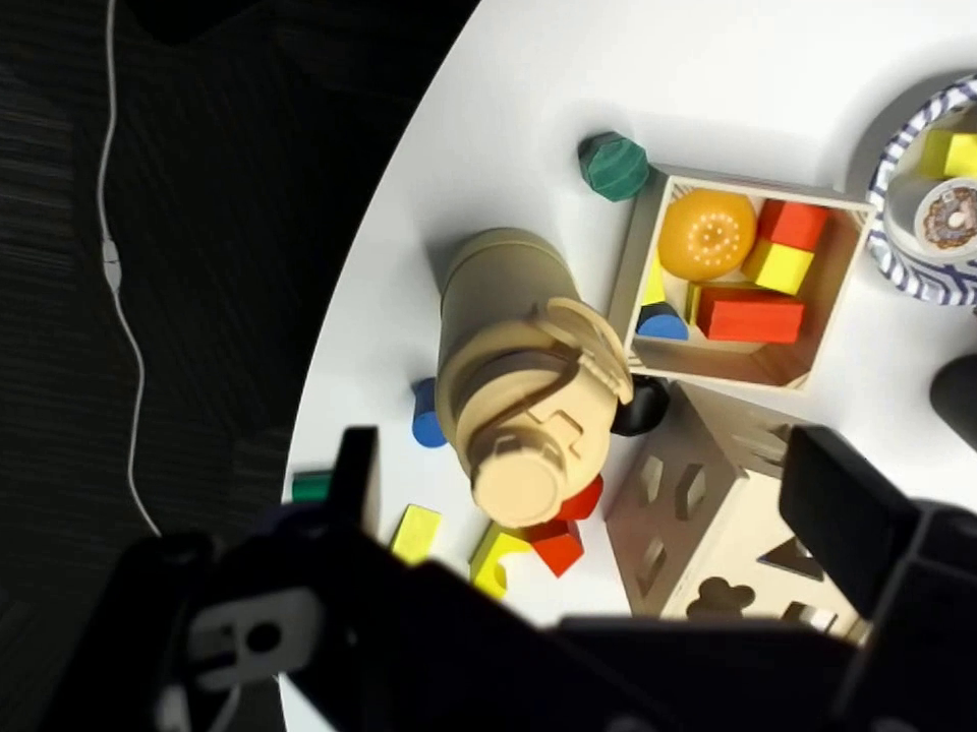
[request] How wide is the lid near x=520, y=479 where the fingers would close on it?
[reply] 4.0 centimeters
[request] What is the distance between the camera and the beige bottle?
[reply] 32.4 centimeters
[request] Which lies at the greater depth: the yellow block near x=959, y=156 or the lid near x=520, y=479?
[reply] the yellow block
